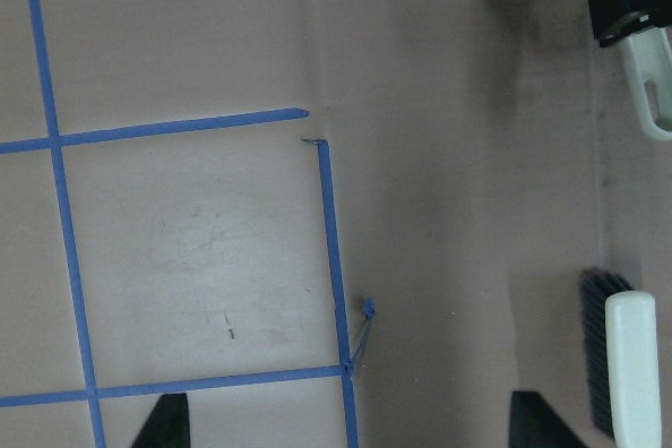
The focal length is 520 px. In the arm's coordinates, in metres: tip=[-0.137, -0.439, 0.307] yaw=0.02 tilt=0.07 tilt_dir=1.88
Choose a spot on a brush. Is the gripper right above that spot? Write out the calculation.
Brush: at (620, 322)
Going straight down, the gripper lands at: (337, 262)
Offset right in the picture: about 0.224 m
Offset up in the picture: about -0.043 m
Picture right, in the arm's axes = (cos(yaw), sin(yaw)) = (cos(0.02), sin(0.02)) = (1.000, 0.020)
Picture up, in the arm's axes = (-sin(yaw), cos(yaw)) = (-0.020, 1.000)
Move = offset right * picture right + offset up * picture up = 0.224 * (1.000, 0.020) + (-0.043) * (-0.020, 1.000) = (0.225, -0.039) m
Target = tip + move = (-0.137, -0.439) + (0.225, -0.039) = (0.088, -0.478) m
Length of the move = sqrt(0.225^2 + (-0.039)^2) = 0.228 m
Lined up (within 0.02 m)? 0.228 >= 0.02, so no
